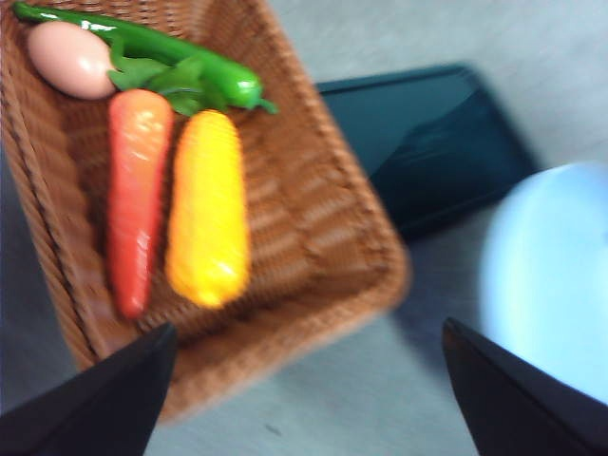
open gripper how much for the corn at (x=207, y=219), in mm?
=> 46
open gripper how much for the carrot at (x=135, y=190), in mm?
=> 33
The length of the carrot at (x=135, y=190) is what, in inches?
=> 5.5
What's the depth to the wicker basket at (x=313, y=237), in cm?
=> 32.2
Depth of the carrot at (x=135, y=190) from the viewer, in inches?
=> 10.4
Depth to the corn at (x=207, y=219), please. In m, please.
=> 0.258
